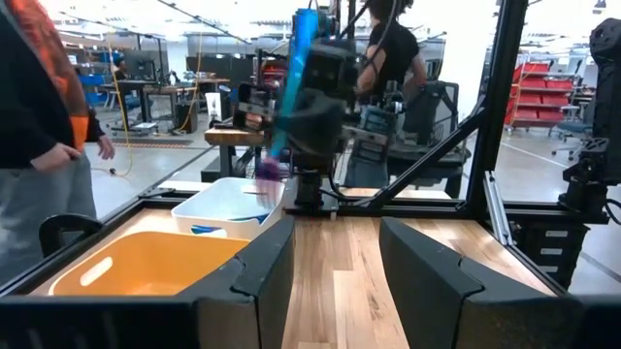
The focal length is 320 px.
- In terms of distance to the camera, which is greater: the spot at (436,53) or the spot at (336,60)?
- The spot at (436,53).
- In terms of distance to the camera, which is greater: the spot at (597,175) or the spot at (535,88)?
- The spot at (535,88).
- In terms of distance to the camera, which is greater: the spot at (199,18) or the spot at (35,272)?
- The spot at (199,18).
